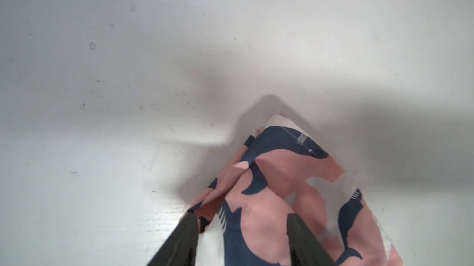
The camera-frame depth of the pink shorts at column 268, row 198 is 5.8 inches.
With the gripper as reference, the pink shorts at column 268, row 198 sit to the right.
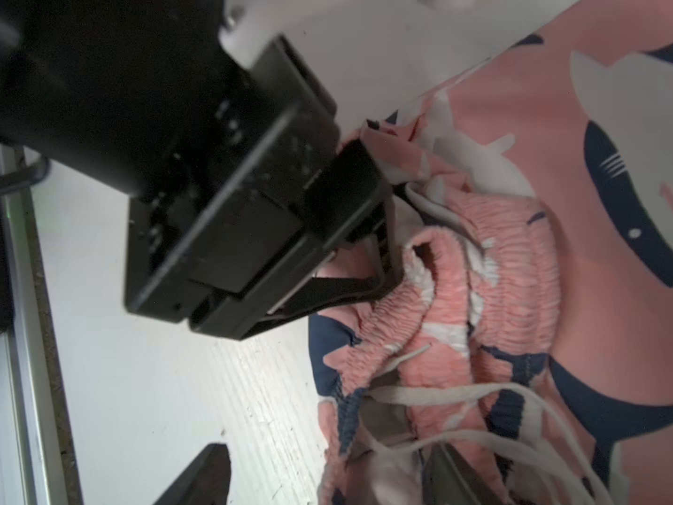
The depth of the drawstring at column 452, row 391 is 4.7 inches.
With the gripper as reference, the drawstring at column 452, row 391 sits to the right.
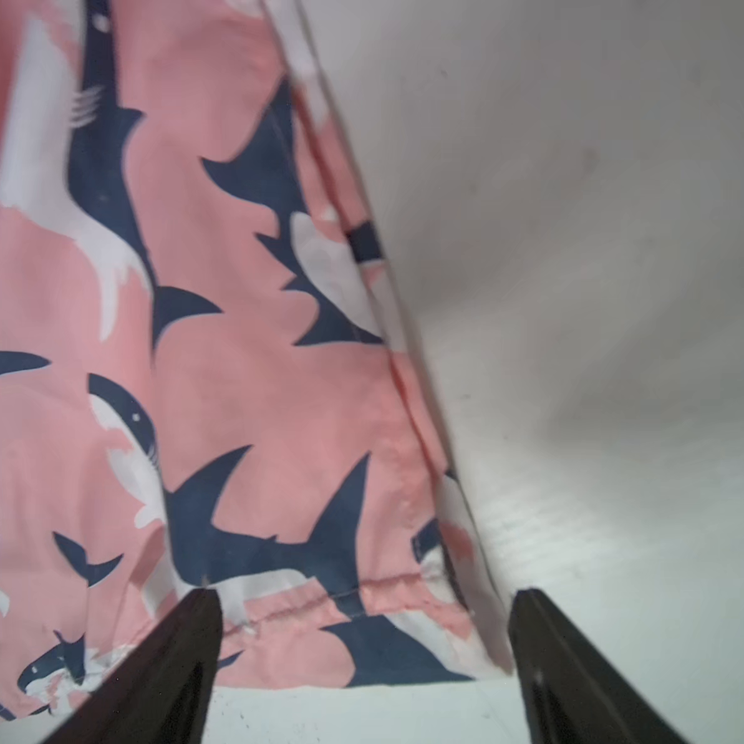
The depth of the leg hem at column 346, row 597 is 6.2 inches.
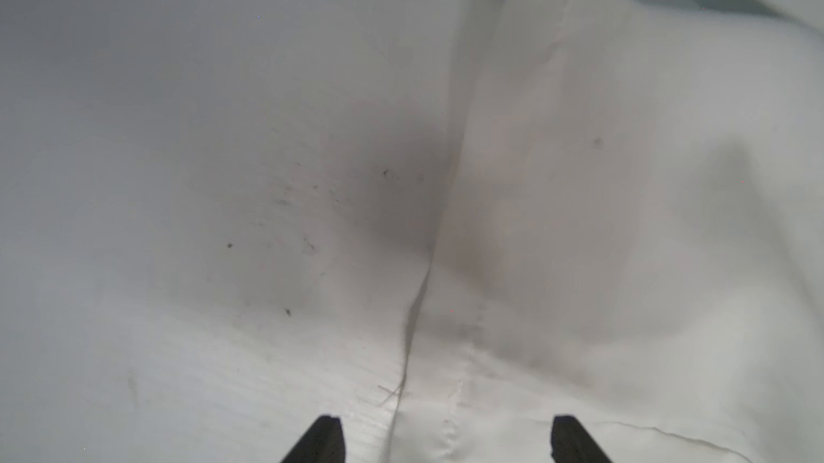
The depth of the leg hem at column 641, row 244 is 5.4 inches.
